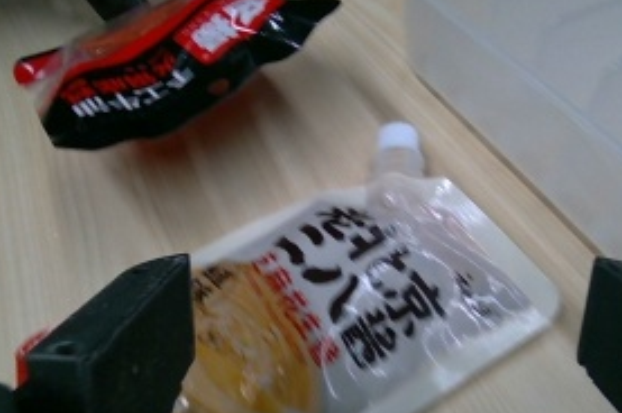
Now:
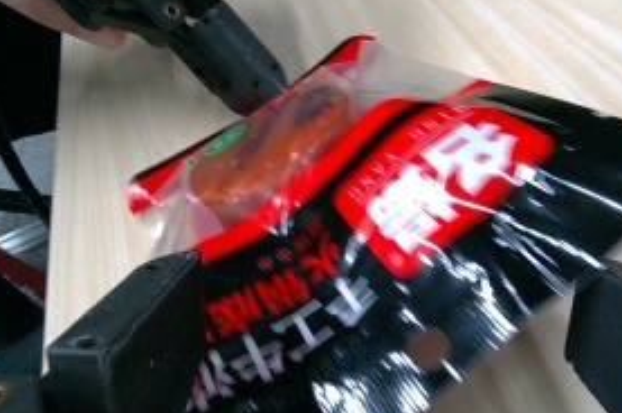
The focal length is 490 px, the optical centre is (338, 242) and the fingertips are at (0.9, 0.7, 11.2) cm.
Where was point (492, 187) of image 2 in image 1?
[256, 21]
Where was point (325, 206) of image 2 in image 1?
[168, 41]
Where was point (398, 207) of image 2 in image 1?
[208, 33]
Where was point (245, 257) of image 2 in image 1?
[118, 68]
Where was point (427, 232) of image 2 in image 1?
[223, 43]
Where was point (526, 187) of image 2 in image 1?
[271, 19]
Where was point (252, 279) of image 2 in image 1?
[123, 74]
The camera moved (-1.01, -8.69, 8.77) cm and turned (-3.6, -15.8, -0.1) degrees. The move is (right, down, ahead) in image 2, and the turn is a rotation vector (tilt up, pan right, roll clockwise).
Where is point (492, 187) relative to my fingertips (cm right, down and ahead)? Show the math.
In image 1: (256, 21)
Lens distortion: small
Without the rotation = (256, 21) rotated by (3.6, 15.8, 0.1) degrees = (392, -15)
Parallax in y = -15 - 187 = -202 px
Pixels from centre = -15 - 242 = -257 px
Depth = (focal length · move down - pixels from centre · move ahead) / parallax = (490 · (-8.69) - (-257) · 8.77) / (-202) = (-4258.1 - (-2253.89)) / (-202) = -2004.21 / (-202) = 9.9 cm
Right of the camera = (x - centre x) · depth / focal length = (492 - 338) · 9.9 / 490 = 3.1 cm
Down from the camera = (y - centre y) · depth / focal length = (187 - 242) · 9.9 / 490 = -1.1 cm
Offset = (right, down, depth) - fingertips = (3.1, -1.1, 9.9) - (0.9, 0.7, 11.2) = (2.2, -1.8, -1.3) cm
Is that point where the fingertips would close? no
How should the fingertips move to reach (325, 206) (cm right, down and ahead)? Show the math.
In image 1: (168, 41)
Lens distortion: small
Without the rotation = (168, 41) rotated by (3.6, 15.8, 0.1) degrees = (307, 16)
Parallax in y = 16 - 206 = -190 px
Pixels from centre = 16 - 242 = -226 px
Depth = (focal length · move down - pixels from centre · move ahead) / parallax = (490 · (-8.69) - (-226) · 8.77) / (-190) = (-4258.1 - (-1982.02)) / (-190) = -2276.08 / (-190) = 12.0 cm
Right of the camera = (x - centre x) · depth / focal length = (325 - 338) · 12.0 / 490 = -0.3 cm
Down from the camera = (y - centre y) · depth / focal length = (206 - 242) · 12.0 / 490 = -0.9 cm
Offset = (right, down, depth) - fingertips = (-0.3, -0.9, 12.0) - (0.9, 0.7, 11.2) = (-1.2, -1.6, 0.8) cm
Is that point where the fingertips would close? maybe
